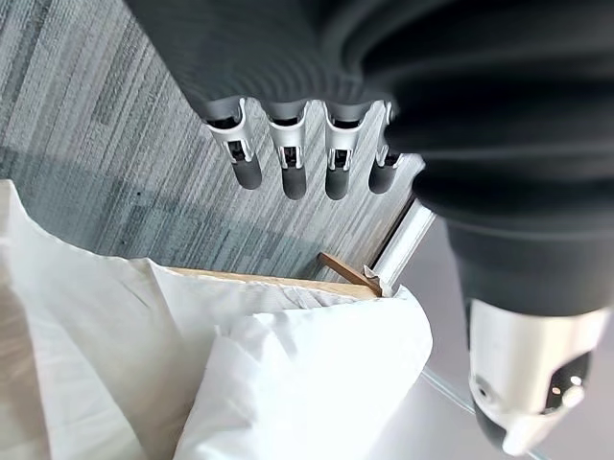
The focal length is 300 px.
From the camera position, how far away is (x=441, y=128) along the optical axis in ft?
0.19

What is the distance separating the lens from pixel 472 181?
0.06 metres

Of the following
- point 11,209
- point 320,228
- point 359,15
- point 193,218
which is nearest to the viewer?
point 359,15

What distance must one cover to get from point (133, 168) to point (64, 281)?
384 millimetres

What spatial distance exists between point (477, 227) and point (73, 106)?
661 mm

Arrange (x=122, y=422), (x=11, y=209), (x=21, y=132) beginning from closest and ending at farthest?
(x=122, y=422), (x=11, y=209), (x=21, y=132)

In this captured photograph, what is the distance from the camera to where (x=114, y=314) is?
30.2 cm

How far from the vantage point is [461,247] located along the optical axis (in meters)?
0.07

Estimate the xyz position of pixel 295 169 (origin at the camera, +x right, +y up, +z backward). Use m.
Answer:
(-0.010, 0.042, -0.161)

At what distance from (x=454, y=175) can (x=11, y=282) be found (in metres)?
0.28

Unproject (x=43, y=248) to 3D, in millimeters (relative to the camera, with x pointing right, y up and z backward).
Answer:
(-273, -3, -303)

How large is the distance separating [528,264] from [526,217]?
1.2 centimetres

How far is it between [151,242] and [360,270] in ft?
3.67

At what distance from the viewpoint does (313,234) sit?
115.0 cm

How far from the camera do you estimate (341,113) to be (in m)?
0.12

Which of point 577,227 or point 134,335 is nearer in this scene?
point 577,227

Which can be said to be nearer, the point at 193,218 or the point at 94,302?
the point at 94,302

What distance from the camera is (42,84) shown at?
18.25 inches

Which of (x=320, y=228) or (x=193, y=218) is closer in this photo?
(x=193, y=218)

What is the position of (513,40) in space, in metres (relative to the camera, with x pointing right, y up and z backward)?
(0.029, 0.030, -0.043)

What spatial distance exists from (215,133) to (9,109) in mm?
558

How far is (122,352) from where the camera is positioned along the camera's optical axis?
10.51 inches

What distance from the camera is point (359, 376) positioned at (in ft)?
1.49
